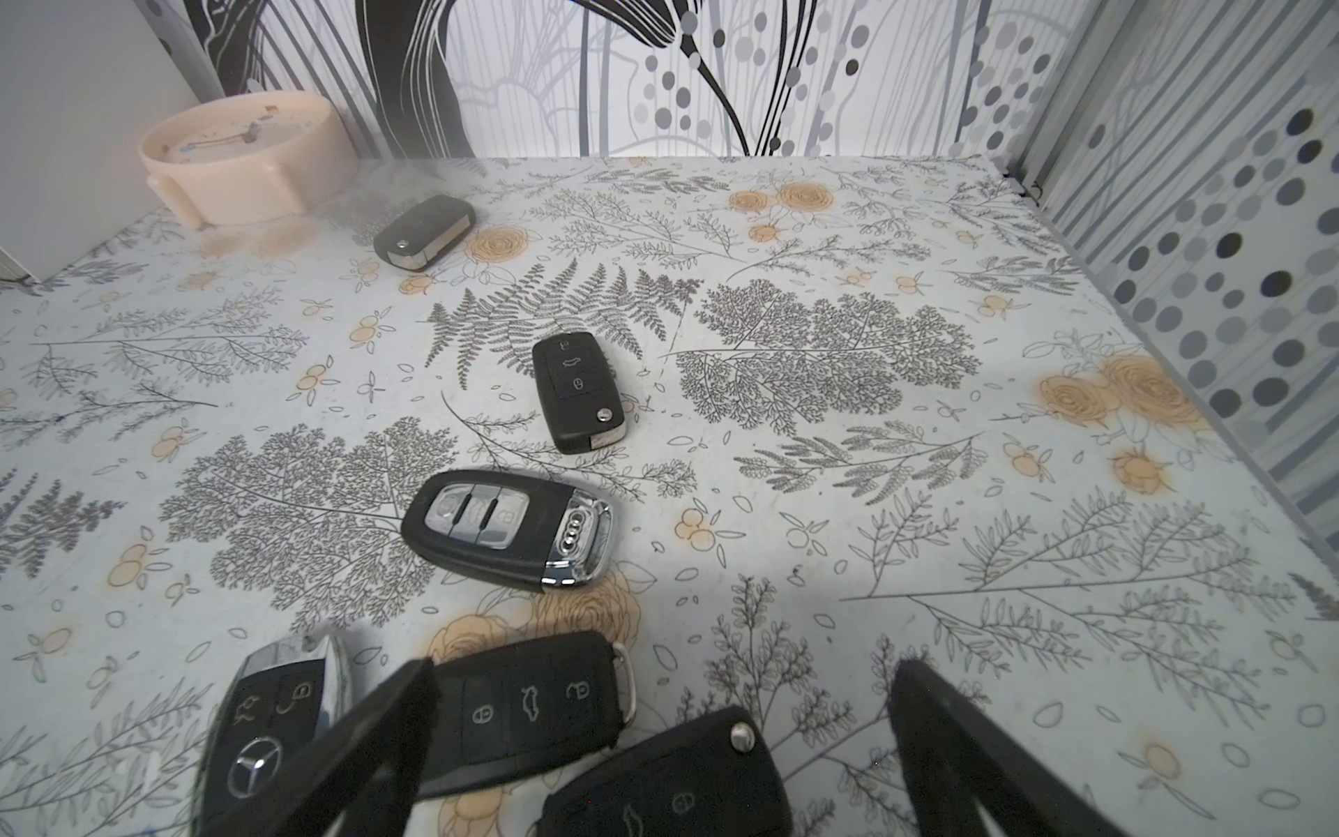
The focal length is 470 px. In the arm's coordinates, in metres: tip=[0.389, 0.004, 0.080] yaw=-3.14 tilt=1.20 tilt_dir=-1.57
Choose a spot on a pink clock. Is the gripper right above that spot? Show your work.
Pink clock: at (238, 158)
Where the gripper would land: (665, 738)
Error right in the image ≈ -0.279 m
Error up in the image ≈ 0.292 m
Image right, in the arm's axes = (cos(yaw), sin(yaw)) = (cos(-3.14), sin(-3.14)) = (-1.000, -0.002)
Image up, in the arm's axes = (-sin(yaw), cos(yaw)) = (0.002, -1.000)
Move = error right × image right + error up × image up = -0.279 × (-1.000, -0.002) + 0.292 × (0.002, -1.000) = (0.280, -0.291) m
Goal = tip + move = (0.389, 0.004) + (0.280, -0.291) = (0.669, -0.287) m
Distance to move = √(0.280² + (-0.291)²) = 0.404 m
Lined up (within 0.02 m)? 0.404 ≥ 0.02, so no
